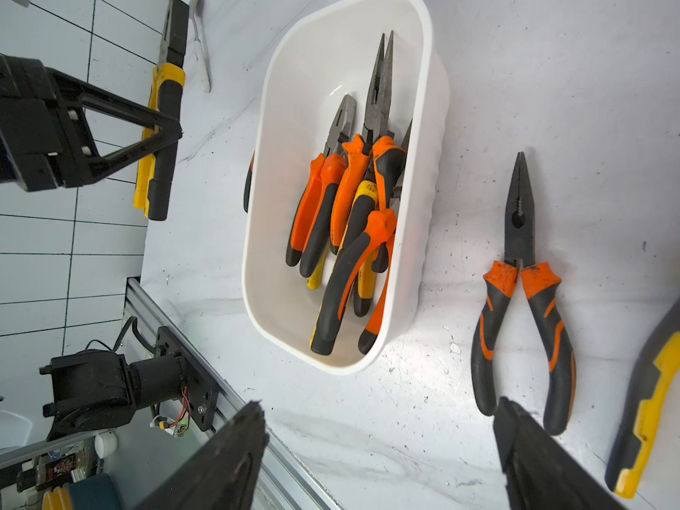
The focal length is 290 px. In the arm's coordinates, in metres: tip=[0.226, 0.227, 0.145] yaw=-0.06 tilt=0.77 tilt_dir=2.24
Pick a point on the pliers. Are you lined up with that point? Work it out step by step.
Pliers: at (542, 282)
Going straight down, the gripper lands at: (475, 351)
Error right in the picture ≈ 0.040 m
Error up in the picture ≈ 0.044 m
Picture right, in the arm's axes = (cos(yaw), sin(yaw)) = (cos(-0.06), sin(-0.06)) = (0.998, -0.060)
Picture up, in the arm's axes = (-sin(yaw), cos(yaw)) = (0.060, 0.998)
Move = error right × picture right + error up × picture up = 0.040 × (0.998, -0.060) + 0.044 × (0.060, 0.998) = (0.043, 0.042) m
Goal = tip + move = (0.226, 0.227) + (0.043, 0.042) = (0.269, 0.269) m
Distance to move = √(0.043² + 0.042²) = 0.060 m
Lined up (within 0.02 m)? 0.060 ≥ 0.02, so no
